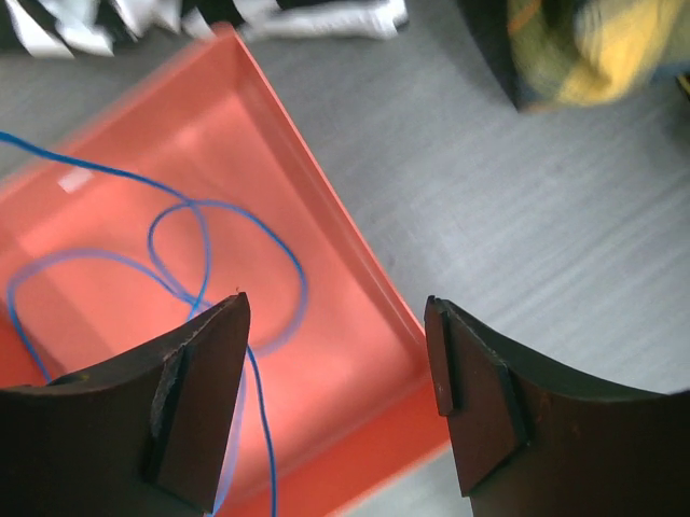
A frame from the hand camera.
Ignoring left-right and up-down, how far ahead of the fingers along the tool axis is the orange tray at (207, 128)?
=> 10.9 cm.
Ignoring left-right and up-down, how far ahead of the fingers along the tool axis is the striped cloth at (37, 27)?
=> 10.8 cm.
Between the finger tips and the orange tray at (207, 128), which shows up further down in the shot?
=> The finger tips.
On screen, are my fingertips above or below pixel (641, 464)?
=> Above.
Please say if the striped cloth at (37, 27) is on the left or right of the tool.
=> Left.
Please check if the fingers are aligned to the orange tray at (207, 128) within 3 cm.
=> Nope.
